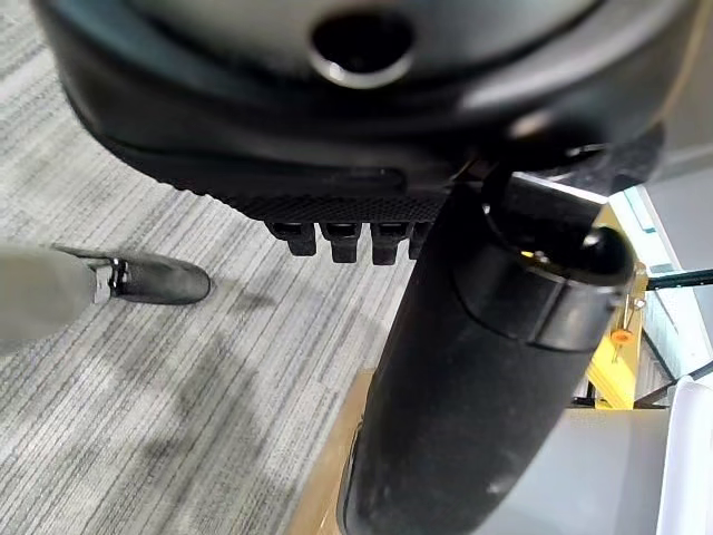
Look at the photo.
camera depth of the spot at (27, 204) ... 44.3 centimeters
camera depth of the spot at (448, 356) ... 6.8 centimeters
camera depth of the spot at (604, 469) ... 28.7 centimeters
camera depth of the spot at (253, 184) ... 6.6 centimeters
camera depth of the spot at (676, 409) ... 26.3 centimeters
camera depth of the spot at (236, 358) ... 54.1 centimeters
